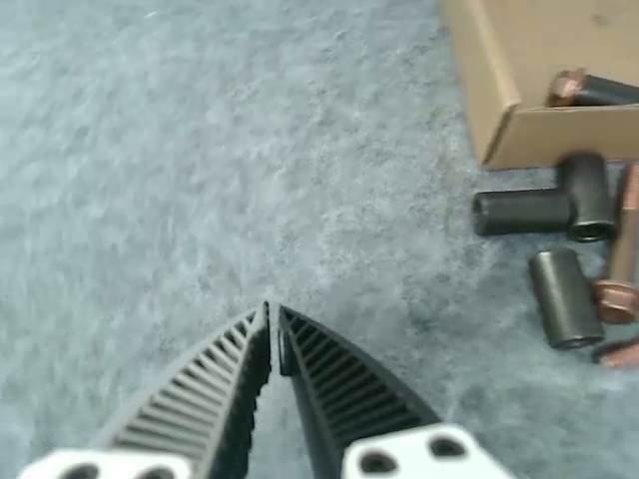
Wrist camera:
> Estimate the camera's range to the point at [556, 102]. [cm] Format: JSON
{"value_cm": 20.3}
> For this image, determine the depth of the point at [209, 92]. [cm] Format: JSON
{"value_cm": 24.3}
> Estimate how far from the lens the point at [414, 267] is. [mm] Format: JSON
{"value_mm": 184}
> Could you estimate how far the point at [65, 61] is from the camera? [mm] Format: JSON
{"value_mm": 270}
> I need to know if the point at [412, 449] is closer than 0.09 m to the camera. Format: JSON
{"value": true}
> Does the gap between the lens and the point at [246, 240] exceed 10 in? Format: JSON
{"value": false}
